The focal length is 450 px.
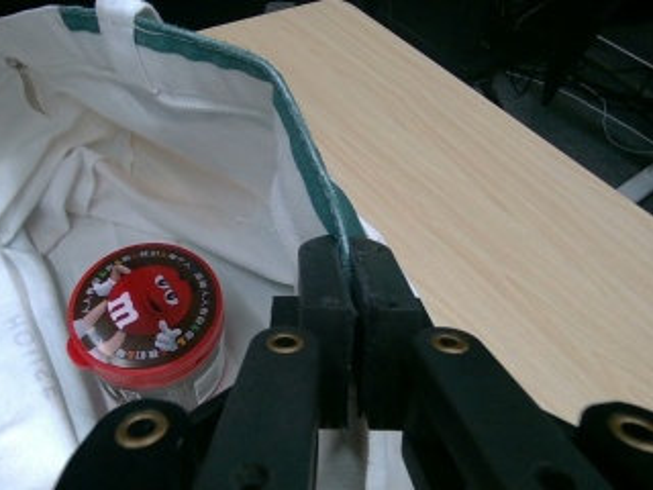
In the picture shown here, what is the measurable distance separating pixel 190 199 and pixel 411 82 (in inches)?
11.21

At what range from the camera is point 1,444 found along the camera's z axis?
19.4 centimetres

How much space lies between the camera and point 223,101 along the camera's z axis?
175 mm

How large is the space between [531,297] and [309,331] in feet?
0.947

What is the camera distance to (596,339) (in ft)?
1.015

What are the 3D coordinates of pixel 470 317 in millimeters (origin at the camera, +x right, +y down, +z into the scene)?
(95, 48, 301)

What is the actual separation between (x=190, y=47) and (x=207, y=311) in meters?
0.105

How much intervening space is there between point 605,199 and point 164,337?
1.275ft

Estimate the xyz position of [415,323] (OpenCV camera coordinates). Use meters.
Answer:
(0.015, 0.014, 0.077)

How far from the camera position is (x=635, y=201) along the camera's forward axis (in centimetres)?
137.2

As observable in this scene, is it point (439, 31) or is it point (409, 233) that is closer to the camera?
point (409, 233)

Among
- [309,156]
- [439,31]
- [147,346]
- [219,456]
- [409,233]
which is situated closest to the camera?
[219,456]

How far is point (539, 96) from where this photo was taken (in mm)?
1645

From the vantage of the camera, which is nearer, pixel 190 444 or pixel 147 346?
pixel 190 444

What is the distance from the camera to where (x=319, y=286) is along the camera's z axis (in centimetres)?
8.5

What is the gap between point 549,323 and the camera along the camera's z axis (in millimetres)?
311

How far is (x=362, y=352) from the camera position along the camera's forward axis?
0.080m

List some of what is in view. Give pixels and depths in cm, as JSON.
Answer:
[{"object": "jar", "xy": [147, 309], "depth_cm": 18.2}]
